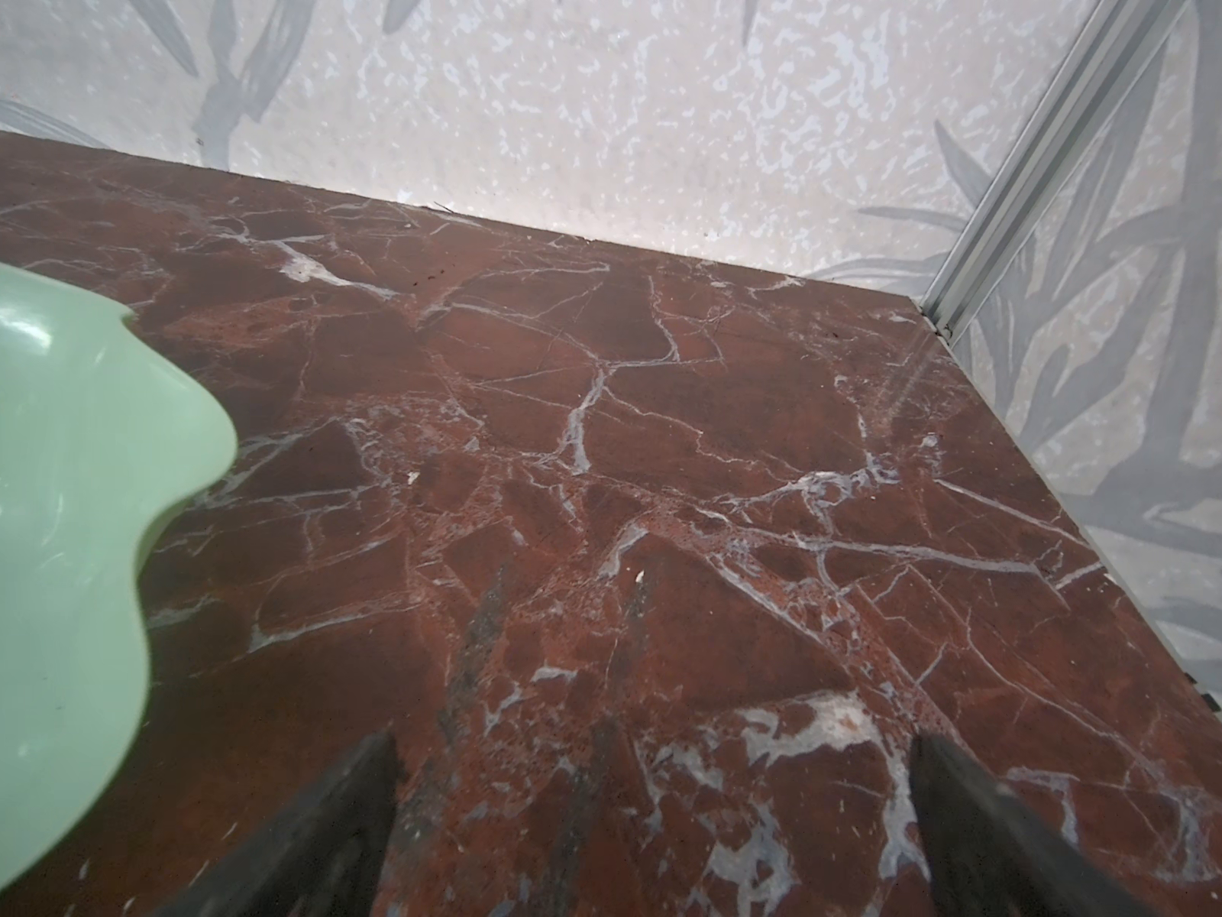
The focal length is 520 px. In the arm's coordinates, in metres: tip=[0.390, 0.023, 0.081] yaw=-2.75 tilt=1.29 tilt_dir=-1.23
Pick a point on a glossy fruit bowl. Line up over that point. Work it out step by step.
Glossy fruit bowl: at (82, 437)
Where the gripper would land: (594, 856)
Error right in the image ≈ -0.160 m
Error up in the image ≈ 0.081 m
Image right, in the arm's axes = (cos(yaw), sin(yaw)) = (cos(-2.75), sin(-2.75)) = (-0.924, -0.382)
Image up, in the arm's axes = (-sin(yaw), cos(yaw)) = (0.382, -0.924)
Move = error right × image right + error up × image up = -0.160 × (-0.924, -0.382) + 0.081 × (0.382, -0.924) = (0.179, -0.014) m
Goal = tip + move = (0.390, 0.023) + (0.179, -0.014) = (0.569, 0.009) m
Length of the move = √(0.179² + (-0.014)²) = 0.180 m
Lined up before moving (within 0.02 m)? 0.180 ≥ 0.02, so no
